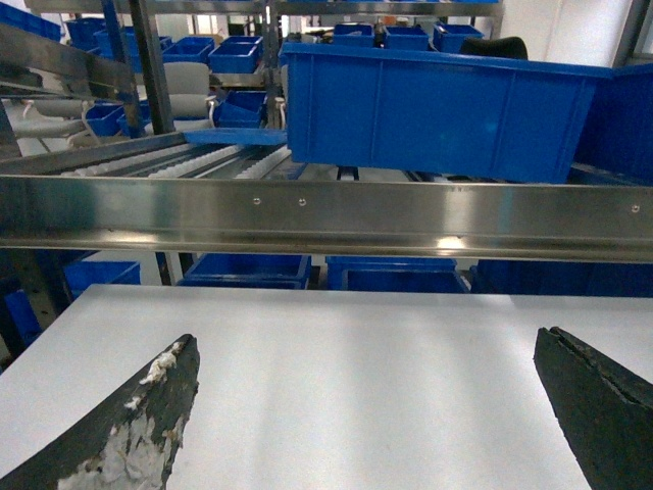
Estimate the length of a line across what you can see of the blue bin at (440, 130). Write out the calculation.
True size ≈ 16.9 cm
Opposite edges: (437, 173), (447, 54)
Apparent size = sqrt((447 - 437)^2 + (173 - 54)^2) = 119 px
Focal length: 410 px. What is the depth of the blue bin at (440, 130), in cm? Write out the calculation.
Distance = focal length * true size / apparent size = 410 * 16.9 / 119 = 58.2 cm
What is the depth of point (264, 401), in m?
0.43
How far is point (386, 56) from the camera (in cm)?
57.5
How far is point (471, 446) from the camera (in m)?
0.39
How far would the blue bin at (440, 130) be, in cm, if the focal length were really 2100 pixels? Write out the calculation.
Distance = focal length * true size / apparent size = 2100 * 16.9 / 119 = 298.2 cm
